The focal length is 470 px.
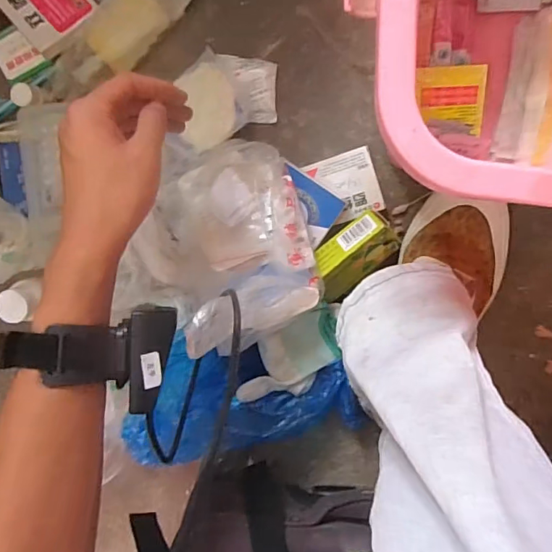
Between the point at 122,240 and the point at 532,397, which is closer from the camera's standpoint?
the point at 122,240

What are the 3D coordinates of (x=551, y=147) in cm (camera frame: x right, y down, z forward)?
(25.0, -11.8, 42.3)

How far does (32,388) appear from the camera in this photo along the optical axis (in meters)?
0.276

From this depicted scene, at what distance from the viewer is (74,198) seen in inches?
11.79

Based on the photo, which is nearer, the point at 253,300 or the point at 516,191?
the point at 516,191

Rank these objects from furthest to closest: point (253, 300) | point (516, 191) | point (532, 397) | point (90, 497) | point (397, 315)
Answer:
point (532, 397) → point (253, 300) → point (397, 315) → point (90, 497) → point (516, 191)

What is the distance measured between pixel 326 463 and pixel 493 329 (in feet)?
0.821

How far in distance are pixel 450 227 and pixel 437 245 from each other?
2.3 centimetres

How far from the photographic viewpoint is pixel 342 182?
0.497 metres

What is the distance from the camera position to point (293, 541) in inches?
17.91

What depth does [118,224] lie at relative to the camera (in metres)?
0.294

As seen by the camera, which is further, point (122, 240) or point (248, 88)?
point (248, 88)

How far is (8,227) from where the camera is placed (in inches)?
19.57

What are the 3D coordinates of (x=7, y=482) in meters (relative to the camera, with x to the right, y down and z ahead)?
(-0.146, 0.112, 0.260)

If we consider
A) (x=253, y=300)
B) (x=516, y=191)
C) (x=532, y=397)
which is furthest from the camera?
(x=532, y=397)

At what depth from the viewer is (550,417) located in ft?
1.805

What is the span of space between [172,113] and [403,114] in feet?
0.612

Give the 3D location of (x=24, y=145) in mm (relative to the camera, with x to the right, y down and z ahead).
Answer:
(-263, -138, 487)

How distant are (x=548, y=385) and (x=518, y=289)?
118mm

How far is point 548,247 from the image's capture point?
0.509 metres

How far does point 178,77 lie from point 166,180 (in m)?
0.113

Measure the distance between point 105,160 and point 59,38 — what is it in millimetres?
276

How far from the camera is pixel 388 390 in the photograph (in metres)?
0.307
